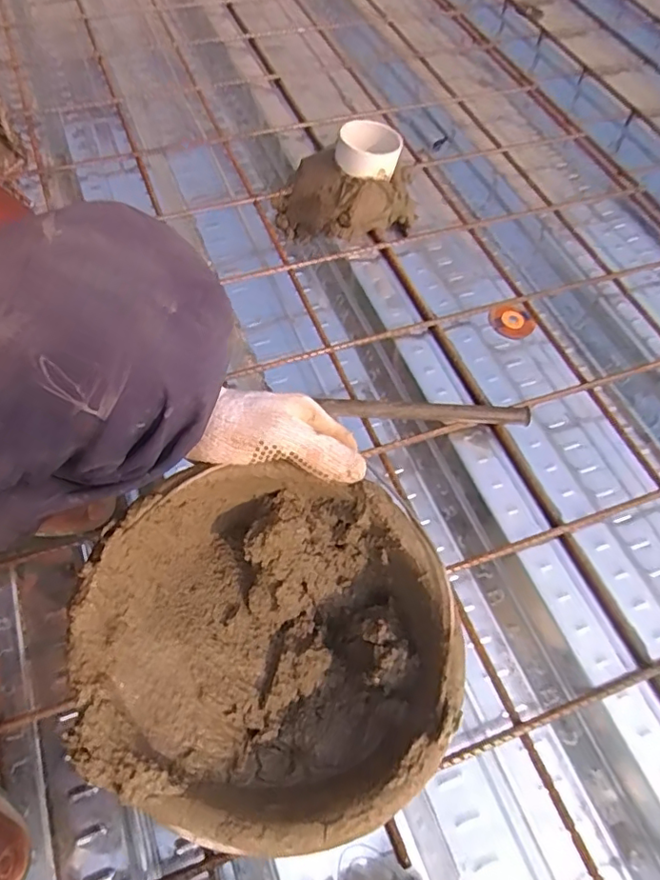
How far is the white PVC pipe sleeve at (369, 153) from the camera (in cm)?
77.7
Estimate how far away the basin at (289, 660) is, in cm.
39.4
